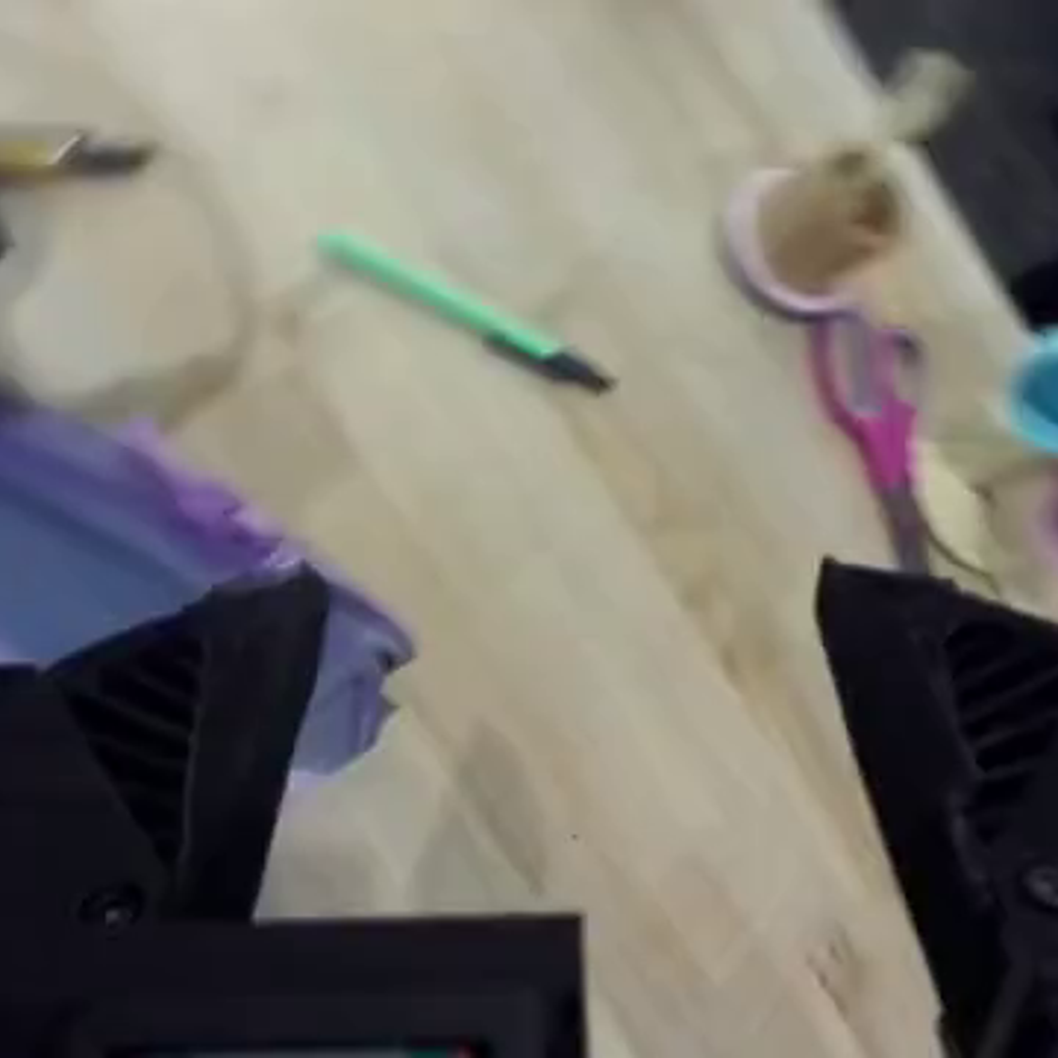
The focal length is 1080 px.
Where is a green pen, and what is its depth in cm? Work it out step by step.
Position in the image: (515, 339)
Opposite edges: (319, 238), (609, 387)
Apparent span = √((609 − 319)² + (387 − 238)²) = 326 px
Physical span ≈ 14.6 cm
Distance = focal length × physical span / apparent span = 1080 × 14.6 / 326 = 48.4 cm
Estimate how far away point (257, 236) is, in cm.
45.1
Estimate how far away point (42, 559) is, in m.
0.323
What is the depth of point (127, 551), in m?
0.318
